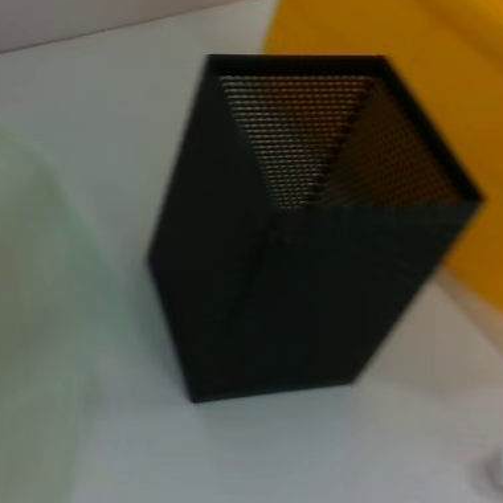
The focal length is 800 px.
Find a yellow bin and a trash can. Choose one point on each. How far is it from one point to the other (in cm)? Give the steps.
Yellow bin: at (482, 49), depth: about 31.7 cm
Trash can: at (256, 248), depth: about 24.2 cm
Difference in the image plane: about 12.2 cm
Depth difference = 31.7 - 24.2 = 7.5 cm
Straight-line distance = sqrt(difference in the image plane^2 + depth difference^2) = sqrt(12.2^2 + 7.5^2) = 14.3 cm
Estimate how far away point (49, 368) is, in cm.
26.8
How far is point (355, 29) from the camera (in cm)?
37.2
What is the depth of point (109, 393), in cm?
30.4
